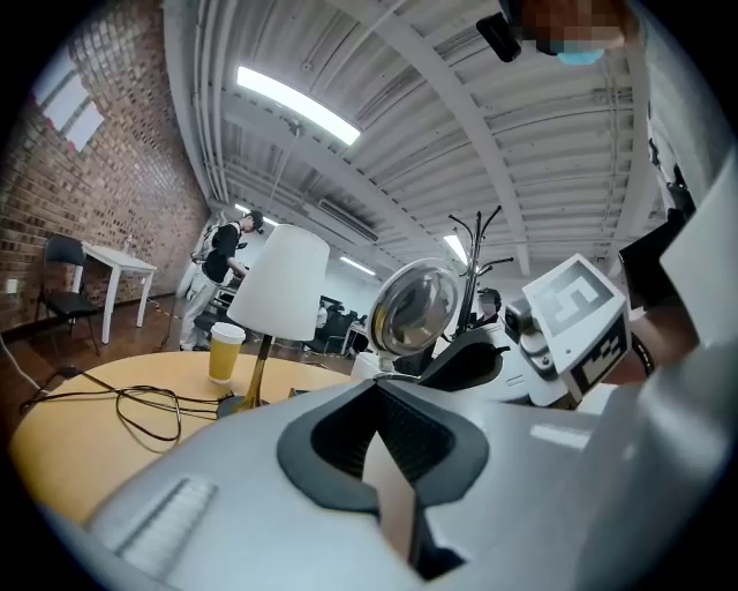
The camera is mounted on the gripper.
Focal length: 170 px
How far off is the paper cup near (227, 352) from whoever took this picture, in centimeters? 33.7cm
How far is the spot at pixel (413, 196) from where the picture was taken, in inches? 97.4in
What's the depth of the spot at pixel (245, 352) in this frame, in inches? 82.8in
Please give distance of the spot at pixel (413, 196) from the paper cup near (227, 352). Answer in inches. 113.3in
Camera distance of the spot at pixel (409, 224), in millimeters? 2892mm
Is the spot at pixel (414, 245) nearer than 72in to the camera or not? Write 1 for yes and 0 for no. 0
